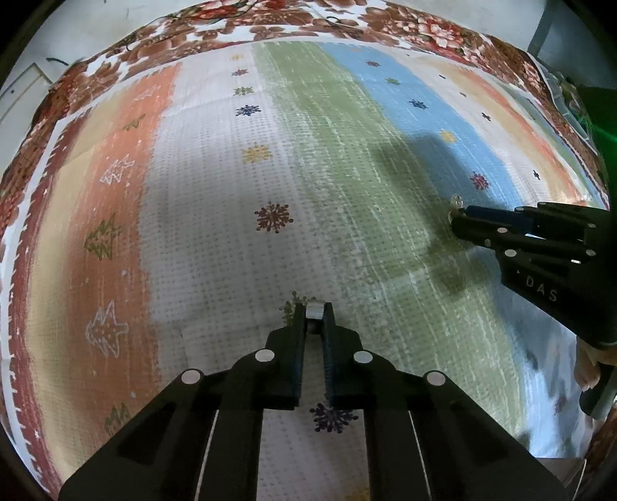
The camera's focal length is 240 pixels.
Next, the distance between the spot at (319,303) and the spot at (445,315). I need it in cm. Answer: 7.9 cm
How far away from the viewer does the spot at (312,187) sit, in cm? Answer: 15.4 cm
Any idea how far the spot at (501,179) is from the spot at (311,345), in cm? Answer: 24.5 cm
